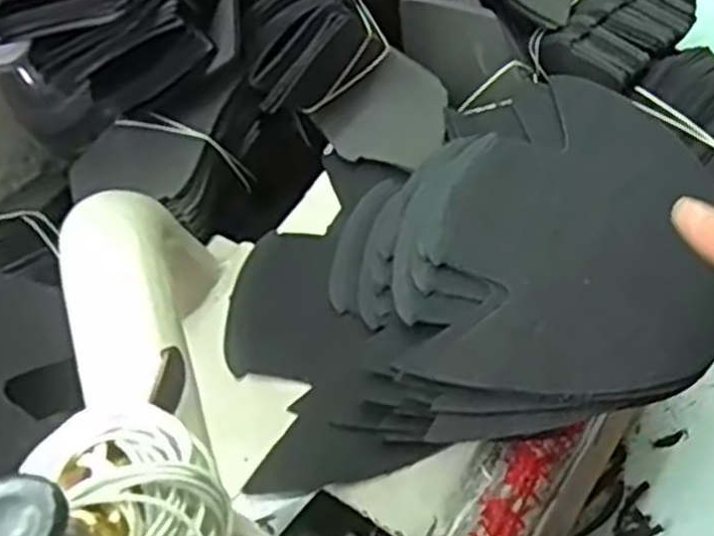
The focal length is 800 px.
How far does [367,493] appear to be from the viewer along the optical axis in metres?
0.42

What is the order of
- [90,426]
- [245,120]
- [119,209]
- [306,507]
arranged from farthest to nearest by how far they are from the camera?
[245,120], [306,507], [119,209], [90,426]

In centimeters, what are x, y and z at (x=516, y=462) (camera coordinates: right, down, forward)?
(8.5, 10.4, 41.5)

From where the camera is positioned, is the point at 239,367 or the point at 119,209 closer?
the point at 119,209

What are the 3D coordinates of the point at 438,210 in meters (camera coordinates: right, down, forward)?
(0.046, -0.031, 0.435)

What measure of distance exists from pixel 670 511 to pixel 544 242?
0.24m

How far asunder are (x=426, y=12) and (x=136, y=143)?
20.1cm

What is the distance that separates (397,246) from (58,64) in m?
0.21

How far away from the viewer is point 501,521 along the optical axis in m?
0.41

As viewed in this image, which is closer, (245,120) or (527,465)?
(527,465)

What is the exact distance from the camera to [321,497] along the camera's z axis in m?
0.43

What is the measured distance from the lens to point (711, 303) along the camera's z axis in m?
0.40

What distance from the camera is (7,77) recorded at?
1.703ft

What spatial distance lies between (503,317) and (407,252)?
67 mm

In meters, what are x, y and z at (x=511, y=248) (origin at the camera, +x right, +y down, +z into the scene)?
(0.082, -0.010, 0.412)

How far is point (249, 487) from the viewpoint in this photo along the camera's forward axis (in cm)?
43.5

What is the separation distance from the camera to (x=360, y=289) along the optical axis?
0.46m

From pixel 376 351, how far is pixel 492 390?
3.03 inches

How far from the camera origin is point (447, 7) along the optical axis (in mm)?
536

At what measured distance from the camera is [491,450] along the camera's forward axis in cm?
42.1

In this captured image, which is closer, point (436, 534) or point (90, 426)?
point (90, 426)

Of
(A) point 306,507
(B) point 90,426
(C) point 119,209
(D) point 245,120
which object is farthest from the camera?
(D) point 245,120

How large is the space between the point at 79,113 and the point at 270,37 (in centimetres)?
13.2
